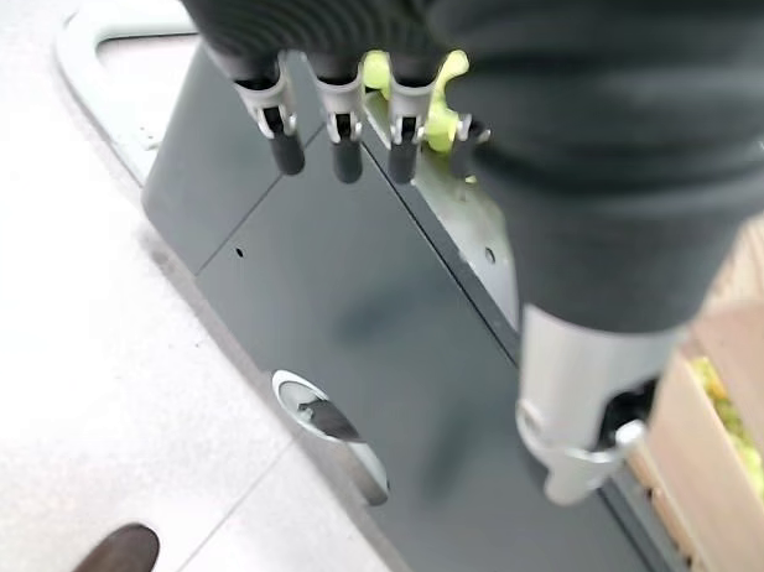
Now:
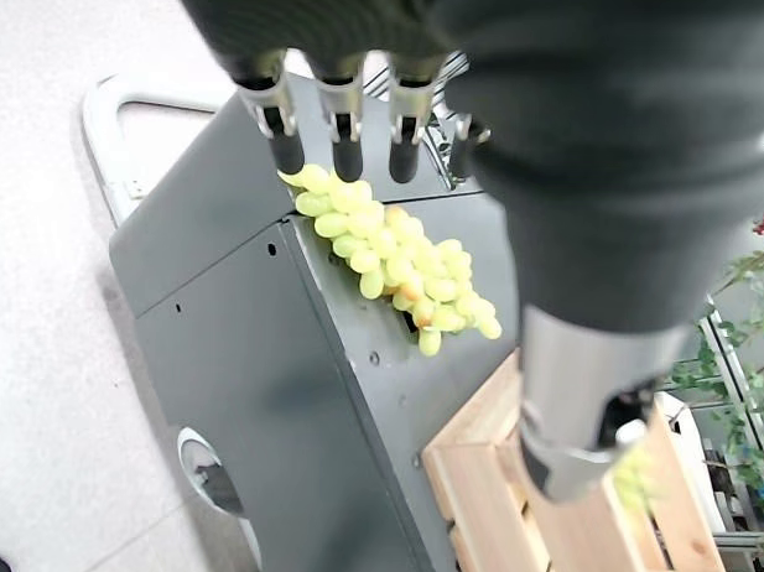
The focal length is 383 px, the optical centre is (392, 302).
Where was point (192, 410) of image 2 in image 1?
[282, 351]
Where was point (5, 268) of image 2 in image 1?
[47, 251]
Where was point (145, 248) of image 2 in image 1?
[184, 194]
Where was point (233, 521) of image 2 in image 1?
[343, 447]
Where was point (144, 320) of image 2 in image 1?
[205, 274]
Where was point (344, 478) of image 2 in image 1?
[472, 387]
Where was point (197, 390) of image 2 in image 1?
[282, 333]
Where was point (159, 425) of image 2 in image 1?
[250, 374]
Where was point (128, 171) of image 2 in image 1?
[131, 118]
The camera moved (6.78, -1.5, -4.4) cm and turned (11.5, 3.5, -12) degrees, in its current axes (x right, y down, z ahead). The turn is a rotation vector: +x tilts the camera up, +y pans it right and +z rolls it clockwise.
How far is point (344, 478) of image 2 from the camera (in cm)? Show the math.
In image 1: (472, 387)
Lens distortion: small
Without the rotation = (472, 387) rotated by (-11.5, -3.5, 12) degrees = (424, 485)
Disparity in x = 424 - 344 = 80 px
Pixels from centre = 424 - 392 = 32 px
Depth = (focal length × move right - pixels from centre × move ahead) / disparity = (383 × 6.78 - 32 × (-4.4)) / 80 = (2596.74 - (-140.8)) / 80 = 2737.54 / 80 = 34.2 cm
